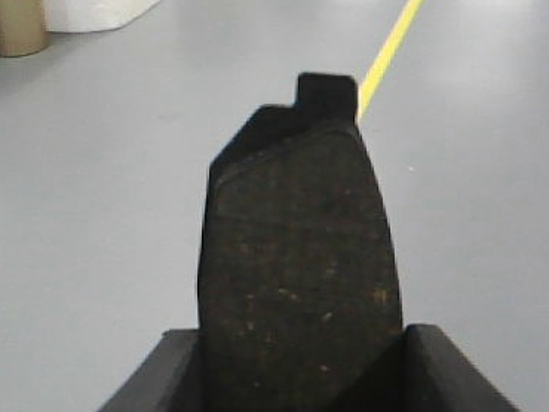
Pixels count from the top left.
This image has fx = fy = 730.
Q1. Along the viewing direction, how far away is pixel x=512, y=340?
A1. About 155.7 cm.

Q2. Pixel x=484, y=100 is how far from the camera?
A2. 252.5 cm.

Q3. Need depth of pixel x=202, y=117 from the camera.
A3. Pixel x=202, y=117 sits about 246.4 cm away.

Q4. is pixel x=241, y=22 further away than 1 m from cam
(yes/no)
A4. yes

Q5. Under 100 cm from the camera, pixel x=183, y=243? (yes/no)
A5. no

